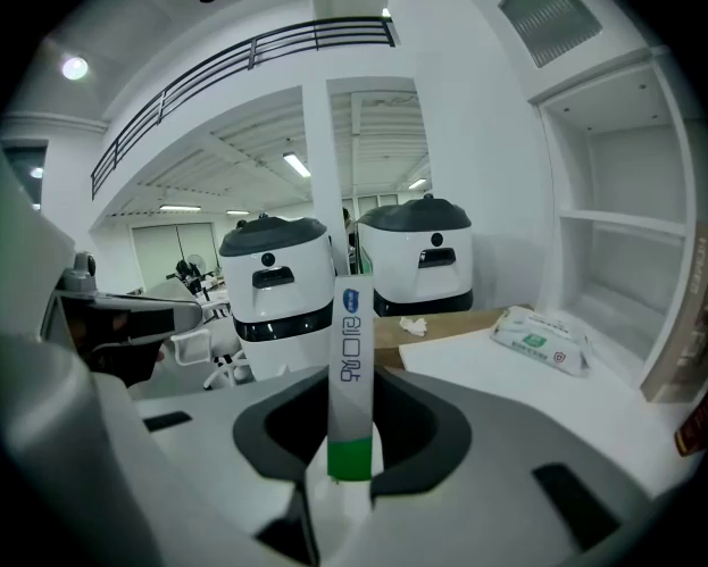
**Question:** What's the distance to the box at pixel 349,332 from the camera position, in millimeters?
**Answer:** That's 98 millimeters.

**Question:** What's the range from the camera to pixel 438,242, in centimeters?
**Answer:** 62.9 centimeters, roughly.

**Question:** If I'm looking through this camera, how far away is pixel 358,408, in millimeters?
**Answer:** I'd say 84 millimeters.

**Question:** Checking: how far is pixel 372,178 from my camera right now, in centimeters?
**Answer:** It's about 402.7 centimeters away.

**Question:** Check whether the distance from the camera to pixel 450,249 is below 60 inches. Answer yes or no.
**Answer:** Yes.

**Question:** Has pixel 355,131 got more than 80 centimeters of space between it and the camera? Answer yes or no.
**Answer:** Yes.

